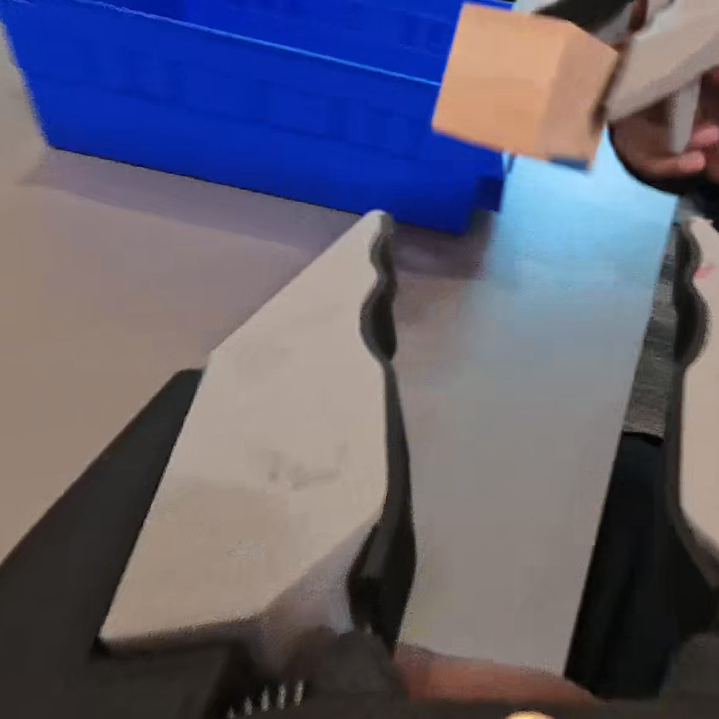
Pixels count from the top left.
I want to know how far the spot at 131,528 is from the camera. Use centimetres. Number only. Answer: 8.1
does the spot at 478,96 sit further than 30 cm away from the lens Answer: Nope
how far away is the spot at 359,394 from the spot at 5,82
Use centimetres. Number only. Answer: 54.7
